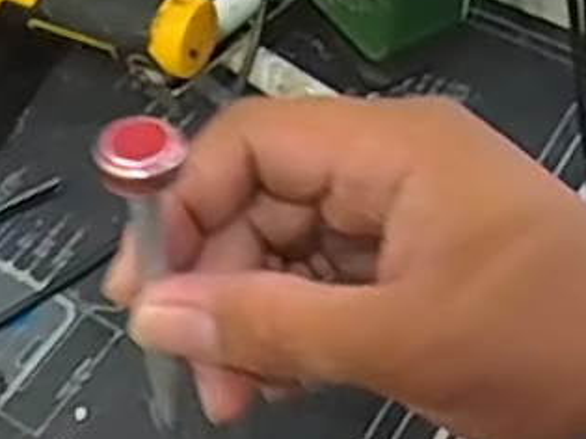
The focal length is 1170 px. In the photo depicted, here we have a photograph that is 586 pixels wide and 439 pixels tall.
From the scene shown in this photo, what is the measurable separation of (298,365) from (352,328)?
0.014 metres

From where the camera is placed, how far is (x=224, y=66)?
0.463 meters

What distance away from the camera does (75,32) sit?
1.450 feet

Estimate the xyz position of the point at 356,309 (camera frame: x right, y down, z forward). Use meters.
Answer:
(0.013, 0.019, 0.251)

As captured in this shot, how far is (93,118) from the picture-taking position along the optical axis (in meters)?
0.452

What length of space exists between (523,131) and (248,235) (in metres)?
0.224

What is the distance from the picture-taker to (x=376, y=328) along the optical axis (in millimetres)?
251

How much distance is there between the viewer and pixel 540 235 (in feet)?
0.855

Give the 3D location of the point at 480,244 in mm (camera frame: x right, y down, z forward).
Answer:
(40, 5, 252)

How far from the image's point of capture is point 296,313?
25.1 cm

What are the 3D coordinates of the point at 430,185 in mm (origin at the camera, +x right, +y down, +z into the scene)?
(30, -8, 260)

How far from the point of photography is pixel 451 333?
0.829ft

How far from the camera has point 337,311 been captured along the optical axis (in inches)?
9.88

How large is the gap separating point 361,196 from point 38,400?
0.550 feet

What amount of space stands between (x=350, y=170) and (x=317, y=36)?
225 mm

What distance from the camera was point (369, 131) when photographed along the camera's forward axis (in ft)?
0.868
